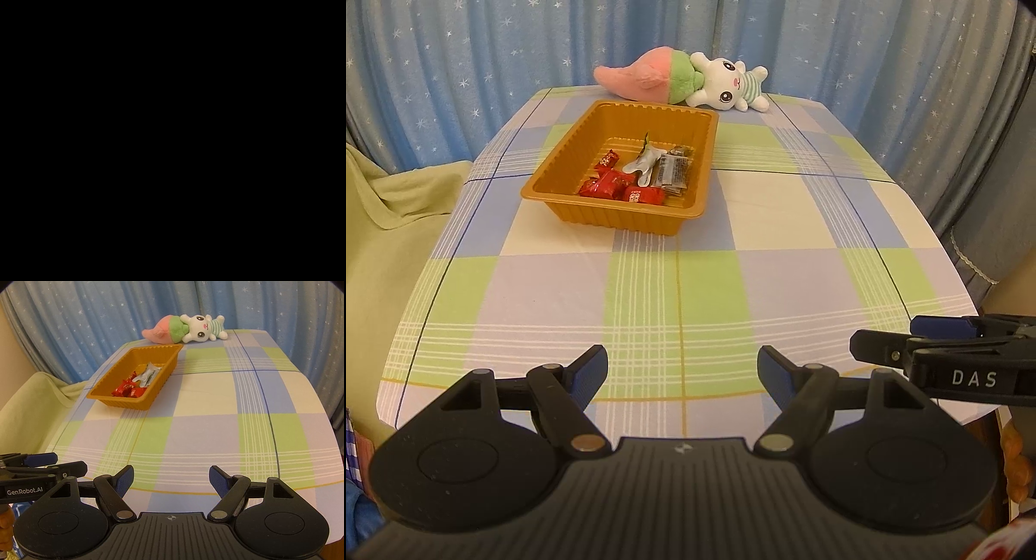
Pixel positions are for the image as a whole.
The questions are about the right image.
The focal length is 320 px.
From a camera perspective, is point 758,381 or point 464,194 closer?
point 758,381

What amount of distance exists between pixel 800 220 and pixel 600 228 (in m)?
0.272

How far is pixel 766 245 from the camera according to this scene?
390 mm

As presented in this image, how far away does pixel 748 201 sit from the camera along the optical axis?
44.1 centimetres

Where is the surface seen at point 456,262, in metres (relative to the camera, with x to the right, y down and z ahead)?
(-0.287, -0.014, 0.337)

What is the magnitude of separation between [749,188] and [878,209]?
234 mm

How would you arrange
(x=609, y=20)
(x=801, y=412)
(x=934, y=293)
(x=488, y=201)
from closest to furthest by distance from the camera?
(x=801, y=412) < (x=934, y=293) < (x=488, y=201) < (x=609, y=20)

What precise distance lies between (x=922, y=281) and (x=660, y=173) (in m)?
0.411

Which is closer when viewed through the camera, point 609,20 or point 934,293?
point 934,293

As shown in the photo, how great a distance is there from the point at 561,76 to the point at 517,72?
14.3 centimetres

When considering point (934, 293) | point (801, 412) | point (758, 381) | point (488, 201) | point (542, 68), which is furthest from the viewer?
point (542, 68)

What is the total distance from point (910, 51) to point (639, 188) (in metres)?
0.960

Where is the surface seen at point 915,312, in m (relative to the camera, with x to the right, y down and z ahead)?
(0.303, 0.052, 0.335)

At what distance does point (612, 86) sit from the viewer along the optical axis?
0.619 m

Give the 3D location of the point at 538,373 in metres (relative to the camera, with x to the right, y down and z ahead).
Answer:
(-0.045, 0.032, 0.090)

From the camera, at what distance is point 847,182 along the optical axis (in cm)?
50.2

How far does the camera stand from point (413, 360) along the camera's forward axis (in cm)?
25.0

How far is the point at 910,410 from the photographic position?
6.1 cm

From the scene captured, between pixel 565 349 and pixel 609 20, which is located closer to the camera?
pixel 565 349

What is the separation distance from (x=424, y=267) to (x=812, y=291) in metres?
0.495

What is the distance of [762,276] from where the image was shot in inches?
14.17

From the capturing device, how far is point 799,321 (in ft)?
1.064

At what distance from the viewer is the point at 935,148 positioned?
0.944 meters
